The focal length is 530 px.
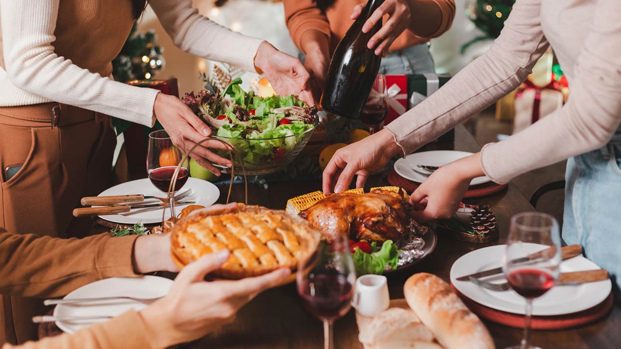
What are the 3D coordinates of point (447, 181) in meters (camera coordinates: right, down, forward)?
(0.32, 0.02, 1.23)

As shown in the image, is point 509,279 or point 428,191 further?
point 428,191

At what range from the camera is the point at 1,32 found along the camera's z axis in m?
1.62

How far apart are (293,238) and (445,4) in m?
1.74

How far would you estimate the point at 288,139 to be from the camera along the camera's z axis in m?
1.59

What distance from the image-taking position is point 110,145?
2.06 m

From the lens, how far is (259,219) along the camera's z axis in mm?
1098

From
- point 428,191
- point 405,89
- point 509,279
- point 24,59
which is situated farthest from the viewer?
point 405,89

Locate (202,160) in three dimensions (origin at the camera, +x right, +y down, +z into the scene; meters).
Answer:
(-0.33, -0.04, 1.63)

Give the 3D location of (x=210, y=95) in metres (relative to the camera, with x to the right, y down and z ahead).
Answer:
(-0.33, -0.27, 1.77)

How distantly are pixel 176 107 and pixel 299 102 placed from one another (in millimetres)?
446

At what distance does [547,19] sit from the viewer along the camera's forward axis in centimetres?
118

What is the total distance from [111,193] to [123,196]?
16 centimetres

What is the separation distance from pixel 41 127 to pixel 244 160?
69cm

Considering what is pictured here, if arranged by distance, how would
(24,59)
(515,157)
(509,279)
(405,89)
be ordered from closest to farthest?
(509,279), (515,157), (24,59), (405,89)

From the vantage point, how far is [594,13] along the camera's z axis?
3.42 ft

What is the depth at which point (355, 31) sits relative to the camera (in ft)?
5.99

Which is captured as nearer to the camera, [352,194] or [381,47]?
[352,194]

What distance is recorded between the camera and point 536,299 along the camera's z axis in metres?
1.00

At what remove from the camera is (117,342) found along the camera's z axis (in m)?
0.86

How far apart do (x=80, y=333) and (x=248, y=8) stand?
14.7ft

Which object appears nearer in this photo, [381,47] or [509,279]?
[509,279]

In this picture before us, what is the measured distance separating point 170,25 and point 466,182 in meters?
1.50
